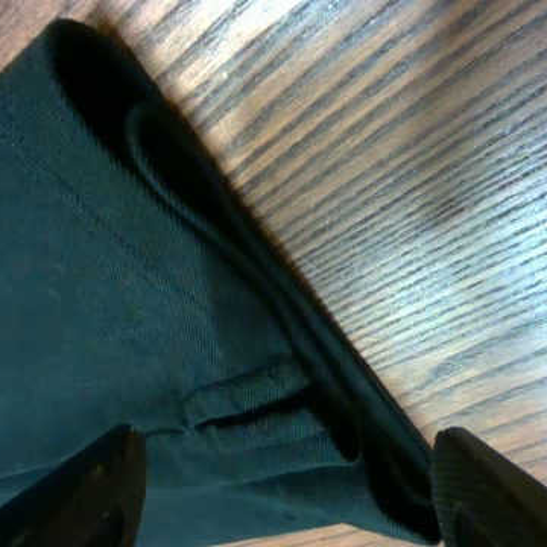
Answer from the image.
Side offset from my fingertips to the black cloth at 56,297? left 6.7 cm
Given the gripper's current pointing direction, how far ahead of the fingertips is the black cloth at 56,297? approx. 5.5 cm
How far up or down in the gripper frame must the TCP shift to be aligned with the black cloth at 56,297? up 0.5 cm
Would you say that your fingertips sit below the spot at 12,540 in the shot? no
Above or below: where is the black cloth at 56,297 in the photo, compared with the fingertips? above
